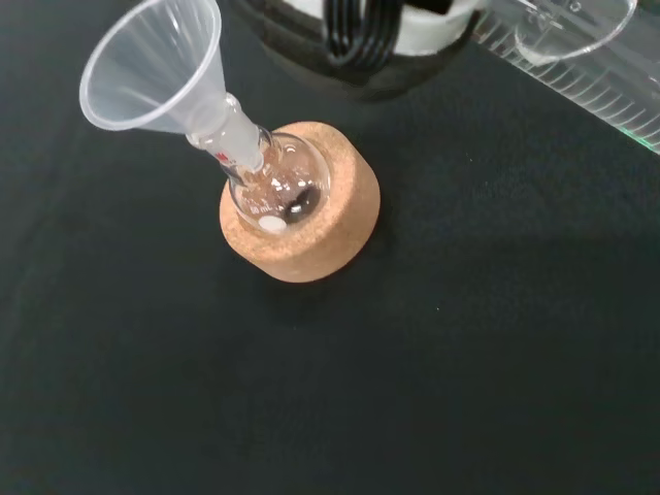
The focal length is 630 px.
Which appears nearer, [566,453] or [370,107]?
[566,453]

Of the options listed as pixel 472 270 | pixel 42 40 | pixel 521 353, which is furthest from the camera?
pixel 42 40

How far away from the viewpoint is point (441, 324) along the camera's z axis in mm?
276

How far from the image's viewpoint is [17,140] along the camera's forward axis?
19.79 inches

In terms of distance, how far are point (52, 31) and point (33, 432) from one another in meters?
0.36

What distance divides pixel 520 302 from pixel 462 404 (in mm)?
49

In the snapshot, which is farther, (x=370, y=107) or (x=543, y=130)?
(x=370, y=107)

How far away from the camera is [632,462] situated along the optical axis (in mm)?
224

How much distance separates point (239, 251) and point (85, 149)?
0.693 ft

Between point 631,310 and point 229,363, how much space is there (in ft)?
0.61

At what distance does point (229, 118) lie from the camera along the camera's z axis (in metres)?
0.26

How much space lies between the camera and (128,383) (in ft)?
1.12

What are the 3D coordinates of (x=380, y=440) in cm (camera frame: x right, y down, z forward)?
(2.0, 8.1, 26.7)

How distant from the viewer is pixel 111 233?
40.2 centimetres

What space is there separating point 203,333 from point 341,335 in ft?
0.27

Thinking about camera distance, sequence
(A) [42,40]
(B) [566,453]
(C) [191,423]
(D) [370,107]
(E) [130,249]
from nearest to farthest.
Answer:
(B) [566,453] → (C) [191,423] → (D) [370,107] → (E) [130,249] → (A) [42,40]

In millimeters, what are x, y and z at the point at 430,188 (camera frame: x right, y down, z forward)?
(48, -30, 308)

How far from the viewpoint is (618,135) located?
10.87 inches

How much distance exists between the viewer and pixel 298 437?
284 mm

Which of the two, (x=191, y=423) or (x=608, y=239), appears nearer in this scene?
(x=608, y=239)

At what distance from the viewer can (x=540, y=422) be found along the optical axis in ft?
0.79

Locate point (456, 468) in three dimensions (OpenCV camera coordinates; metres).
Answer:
(0.048, 0.087, 0.249)

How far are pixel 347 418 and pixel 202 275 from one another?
123 mm
